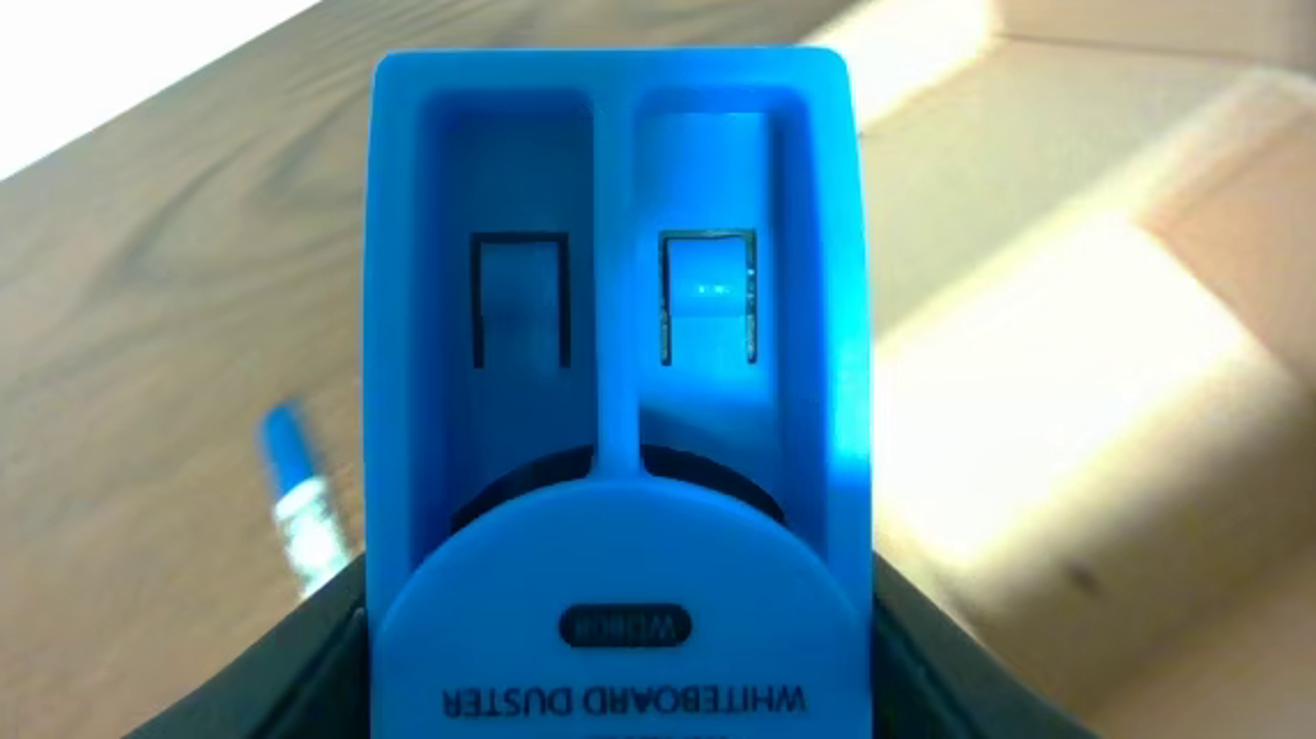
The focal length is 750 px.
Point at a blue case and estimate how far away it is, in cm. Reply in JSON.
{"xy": [615, 279], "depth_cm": 7.4}
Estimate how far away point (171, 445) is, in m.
0.35
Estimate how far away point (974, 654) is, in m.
0.07
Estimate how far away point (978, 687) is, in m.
0.06
